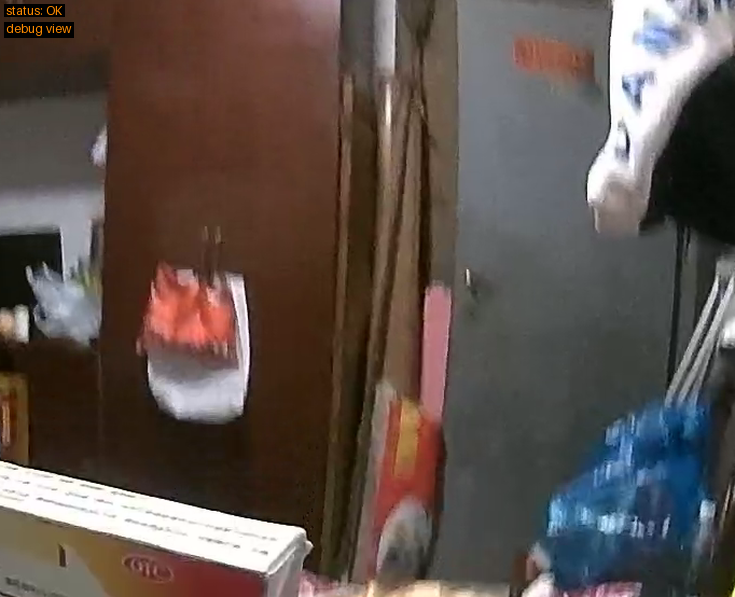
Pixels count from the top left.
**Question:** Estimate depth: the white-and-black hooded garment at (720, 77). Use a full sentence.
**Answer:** In camera coordinates, the white-and-black hooded garment at (720, 77) has a depth of 110cm.

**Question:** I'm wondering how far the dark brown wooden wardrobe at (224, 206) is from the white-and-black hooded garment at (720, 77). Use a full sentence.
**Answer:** A straight line from the white-and-black hooded garment at (720, 77) to the dark brown wooden wardrobe at (224, 206) would be 166cm long.

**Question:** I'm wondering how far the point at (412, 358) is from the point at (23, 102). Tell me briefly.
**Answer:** Straight-line distance, the point at (23, 102) to the point at (412, 358): 185cm.

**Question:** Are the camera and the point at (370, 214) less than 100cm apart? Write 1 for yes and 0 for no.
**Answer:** 0

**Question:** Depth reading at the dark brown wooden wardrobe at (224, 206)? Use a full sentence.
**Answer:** From where the picture was taken, the dark brown wooden wardrobe at (224, 206) is about 245cm away.

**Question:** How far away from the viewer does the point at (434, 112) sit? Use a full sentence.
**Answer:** The camera is separated from the point at (434, 112) by 279cm.

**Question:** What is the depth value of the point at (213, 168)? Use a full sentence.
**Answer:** The distance between the lens and the point at (213, 168) is 246cm.

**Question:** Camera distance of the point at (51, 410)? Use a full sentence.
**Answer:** The picture puts the point at (51, 410) at a depth of 255cm.

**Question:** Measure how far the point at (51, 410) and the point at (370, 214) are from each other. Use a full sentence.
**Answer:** The distance from the point at (51, 410) to the point at (370, 214) is 125cm.

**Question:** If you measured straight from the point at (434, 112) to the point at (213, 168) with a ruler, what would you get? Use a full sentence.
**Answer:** Measured point to point, the point at (434, 112) and the point at (213, 168) are 82cm apart.

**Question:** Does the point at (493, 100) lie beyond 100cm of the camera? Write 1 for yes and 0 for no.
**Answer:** 1

